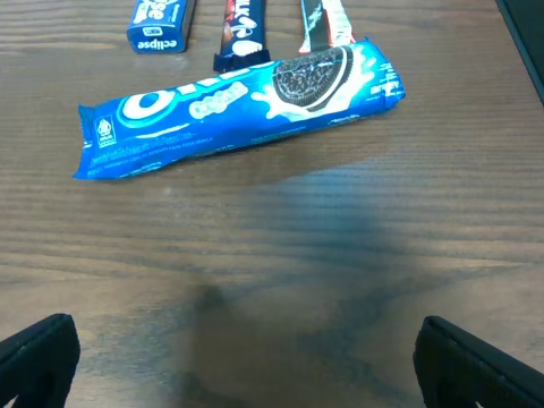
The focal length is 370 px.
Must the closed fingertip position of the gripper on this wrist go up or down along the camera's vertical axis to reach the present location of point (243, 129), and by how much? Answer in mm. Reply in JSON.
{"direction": "up", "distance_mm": 74}

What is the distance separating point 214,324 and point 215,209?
0.206 ft

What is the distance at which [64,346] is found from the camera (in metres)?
0.087

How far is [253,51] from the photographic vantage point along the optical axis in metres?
0.243

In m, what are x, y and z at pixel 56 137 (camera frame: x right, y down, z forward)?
(-0.142, -0.044, 0.230)

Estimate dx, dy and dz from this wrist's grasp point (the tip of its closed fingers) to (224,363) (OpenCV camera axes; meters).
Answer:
(-0.013, 0.039, 0.073)

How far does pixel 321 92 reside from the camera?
197 mm

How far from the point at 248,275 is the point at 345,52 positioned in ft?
0.421

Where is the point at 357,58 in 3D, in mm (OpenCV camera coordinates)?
(45, -77, 198)

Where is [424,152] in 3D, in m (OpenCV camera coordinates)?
(0.089, -0.030, 0.223)

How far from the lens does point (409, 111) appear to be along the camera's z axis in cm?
23.8

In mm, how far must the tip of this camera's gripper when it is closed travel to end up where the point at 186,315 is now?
92

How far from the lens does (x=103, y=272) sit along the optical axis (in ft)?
0.615

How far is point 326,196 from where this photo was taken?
0.208 m

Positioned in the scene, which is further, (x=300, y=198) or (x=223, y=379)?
(x=300, y=198)

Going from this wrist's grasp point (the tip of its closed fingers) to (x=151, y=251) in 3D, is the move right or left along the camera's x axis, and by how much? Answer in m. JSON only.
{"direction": "left", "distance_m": 0.056}

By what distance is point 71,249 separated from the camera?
19.3 cm

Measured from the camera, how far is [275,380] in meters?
0.165

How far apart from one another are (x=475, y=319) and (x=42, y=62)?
0.323 meters

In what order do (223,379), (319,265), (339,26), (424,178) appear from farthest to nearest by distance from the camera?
1. (339,26)
2. (424,178)
3. (319,265)
4. (223,379)

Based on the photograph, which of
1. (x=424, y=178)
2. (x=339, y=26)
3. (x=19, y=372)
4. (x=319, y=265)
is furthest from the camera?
(x=339, y=26)

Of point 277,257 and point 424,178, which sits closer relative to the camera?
point 277,257

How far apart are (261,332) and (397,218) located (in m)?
0.094

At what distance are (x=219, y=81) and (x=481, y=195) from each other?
15.5cm

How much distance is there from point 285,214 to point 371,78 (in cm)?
8.6

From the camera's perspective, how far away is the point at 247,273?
18.8cm

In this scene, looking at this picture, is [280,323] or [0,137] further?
[0,137]
